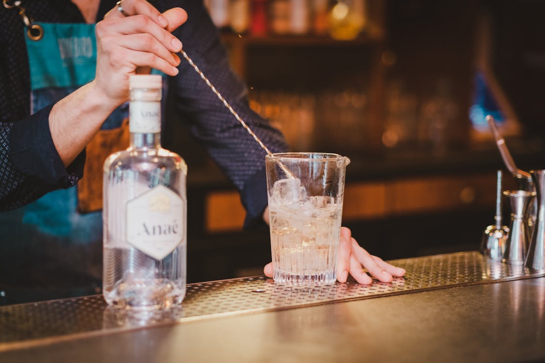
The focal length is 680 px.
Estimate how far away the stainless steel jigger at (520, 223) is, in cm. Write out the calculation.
Opposite edges: (519, 190), (519, 265)
Actual size ≈ 13.5 cm
Size in pixels = 265 - 190 = 75 px
Depth = focal length · actual size / size in pixels = 680 · 13.5 / 75 = 122.4 cm
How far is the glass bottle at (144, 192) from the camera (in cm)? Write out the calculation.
Opposite edges: (144, 74), (144, 310)
Actual size ≈ 31.2 cm
Size in pixels = 310 - 74 = 236 px
Depth = focal length · actual size / size in pixels = 680 · 31.2 / 236 = 89.9 cm
